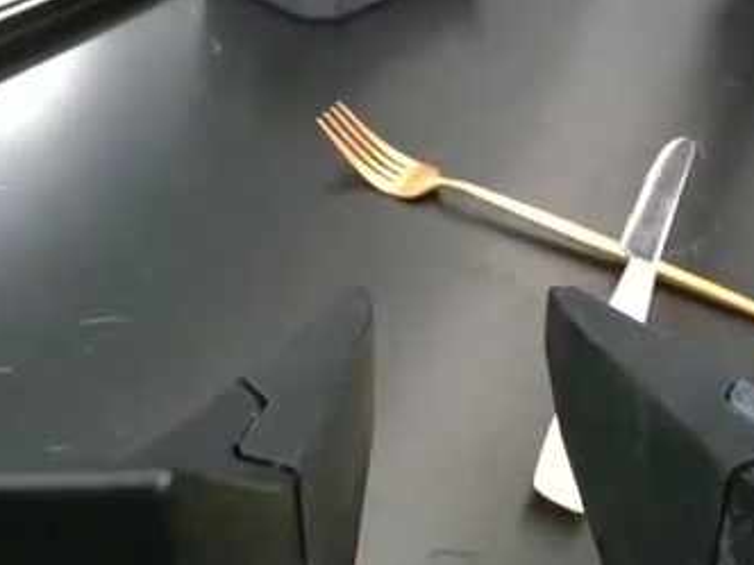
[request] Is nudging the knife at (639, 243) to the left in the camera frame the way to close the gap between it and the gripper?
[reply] Yes.
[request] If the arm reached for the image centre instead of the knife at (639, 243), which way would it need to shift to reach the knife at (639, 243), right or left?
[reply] Right.
